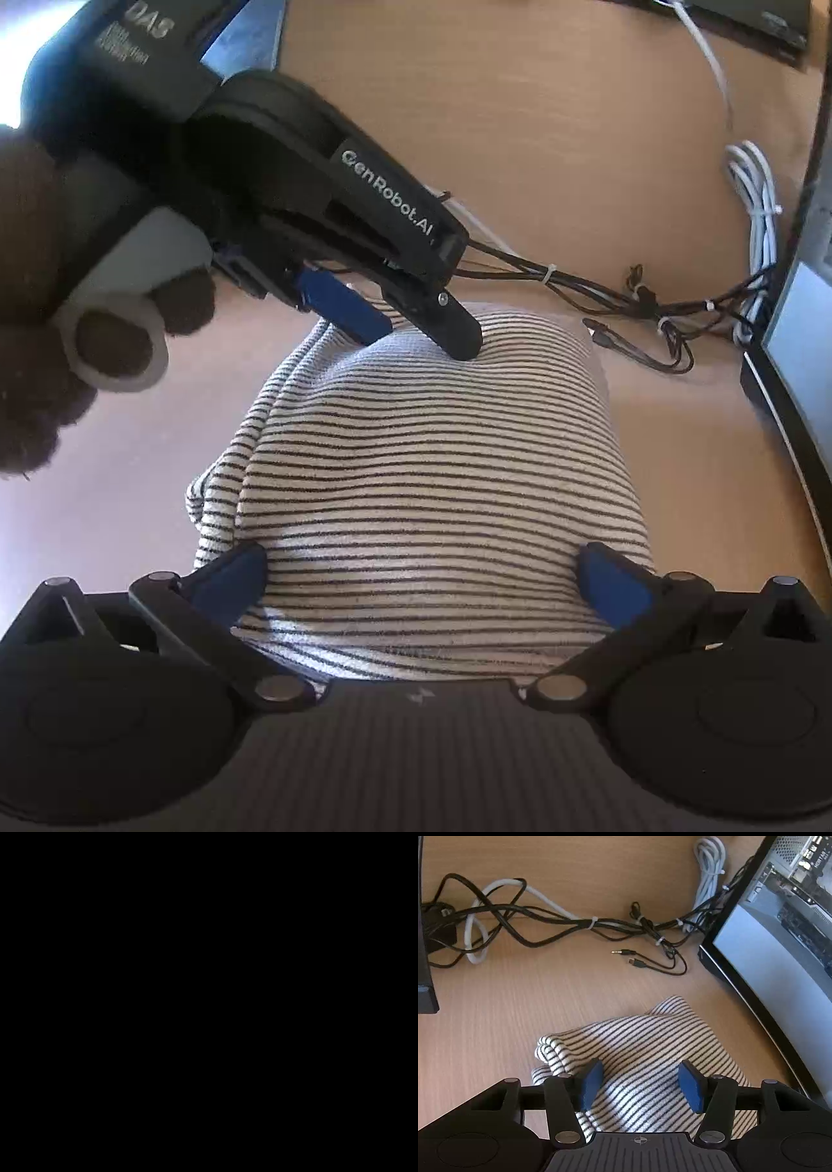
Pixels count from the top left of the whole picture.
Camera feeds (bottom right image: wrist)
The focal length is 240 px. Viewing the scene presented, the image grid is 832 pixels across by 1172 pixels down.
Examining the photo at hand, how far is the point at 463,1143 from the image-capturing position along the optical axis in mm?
51

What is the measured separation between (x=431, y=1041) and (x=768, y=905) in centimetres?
42.9

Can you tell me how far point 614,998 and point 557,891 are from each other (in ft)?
0.555

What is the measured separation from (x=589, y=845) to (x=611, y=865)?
0.146 feet

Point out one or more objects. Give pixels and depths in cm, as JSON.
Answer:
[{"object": "computer case", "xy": [819, 928], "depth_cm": 23.0}]

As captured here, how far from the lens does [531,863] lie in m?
0.252

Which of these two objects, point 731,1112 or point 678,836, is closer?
point 731,1112

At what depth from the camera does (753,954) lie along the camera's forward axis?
315 millimetres

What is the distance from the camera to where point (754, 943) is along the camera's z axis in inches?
12.31

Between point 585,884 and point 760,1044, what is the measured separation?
32.6 cm

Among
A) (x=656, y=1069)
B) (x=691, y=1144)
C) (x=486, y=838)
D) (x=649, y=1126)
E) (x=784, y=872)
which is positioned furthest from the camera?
(x=784, y=872)

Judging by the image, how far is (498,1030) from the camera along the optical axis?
0.639 feet

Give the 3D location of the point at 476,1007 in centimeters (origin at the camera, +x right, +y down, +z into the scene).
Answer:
(-13.9, 0.2, 20.1)

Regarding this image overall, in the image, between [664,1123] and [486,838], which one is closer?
[664,1123]

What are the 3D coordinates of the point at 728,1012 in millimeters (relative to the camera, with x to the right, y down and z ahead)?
(144, 12, 324)

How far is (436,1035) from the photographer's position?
167 millimetres

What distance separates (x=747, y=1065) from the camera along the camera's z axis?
26.7 centimetres

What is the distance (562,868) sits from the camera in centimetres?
27.7
